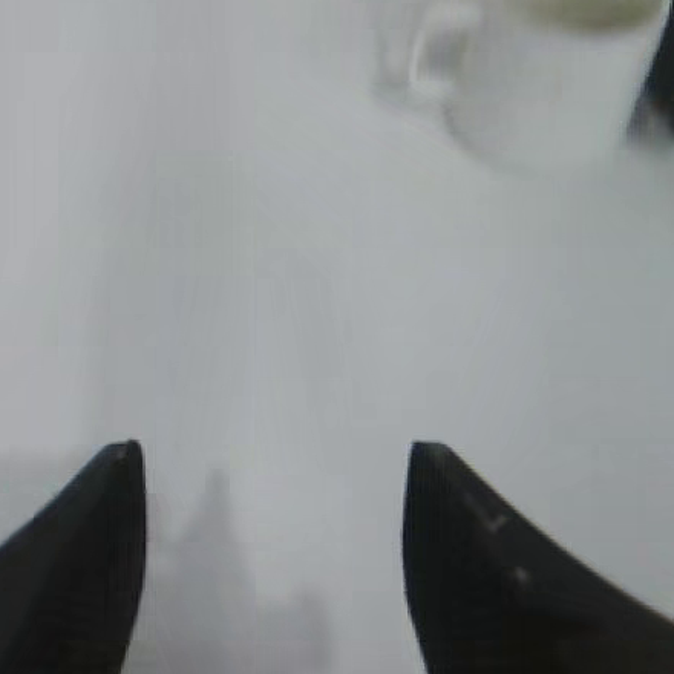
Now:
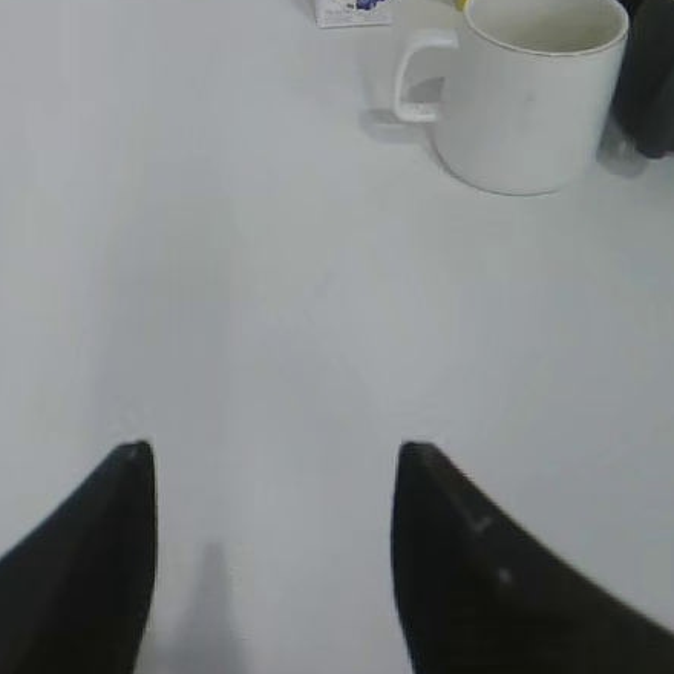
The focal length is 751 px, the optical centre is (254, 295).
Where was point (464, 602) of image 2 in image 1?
on the gripper
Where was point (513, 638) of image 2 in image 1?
on the gripper
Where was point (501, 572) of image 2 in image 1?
on the gripper
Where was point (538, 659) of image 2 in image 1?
on the gripper
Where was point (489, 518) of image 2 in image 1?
on the gripper
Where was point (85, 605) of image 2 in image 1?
on the gripper
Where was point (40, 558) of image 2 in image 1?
on the gripper
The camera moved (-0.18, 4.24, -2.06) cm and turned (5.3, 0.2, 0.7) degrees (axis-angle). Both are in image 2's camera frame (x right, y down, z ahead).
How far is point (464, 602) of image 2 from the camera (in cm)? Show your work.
In image 1: it moves with the camera, so can't triangulate
Estimated depth ≈ 8.3 cm
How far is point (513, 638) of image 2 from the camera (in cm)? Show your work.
In image 1: it moves with the camera, so can't triangulate
Estimated depth ≈ 6.9 cm
